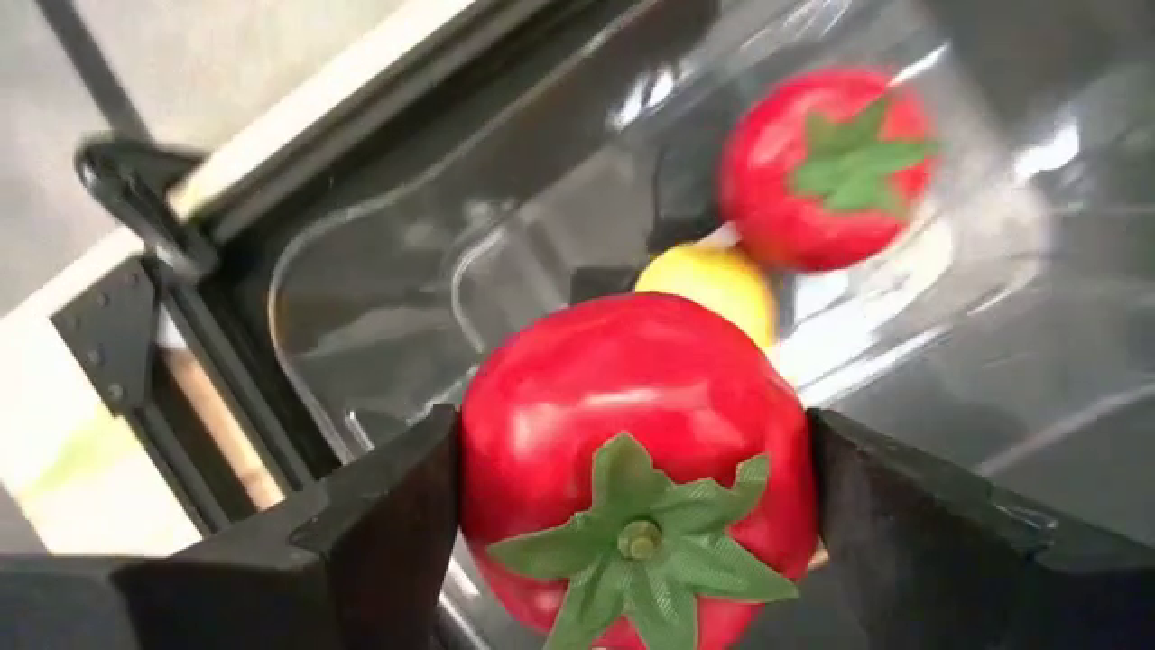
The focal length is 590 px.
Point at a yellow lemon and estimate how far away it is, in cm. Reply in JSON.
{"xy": [695, 271], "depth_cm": 20.7}
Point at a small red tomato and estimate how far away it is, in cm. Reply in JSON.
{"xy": [827, 159], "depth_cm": 17.7}
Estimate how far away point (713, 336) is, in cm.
9.6
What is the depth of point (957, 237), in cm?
23.6
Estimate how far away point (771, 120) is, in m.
0.186
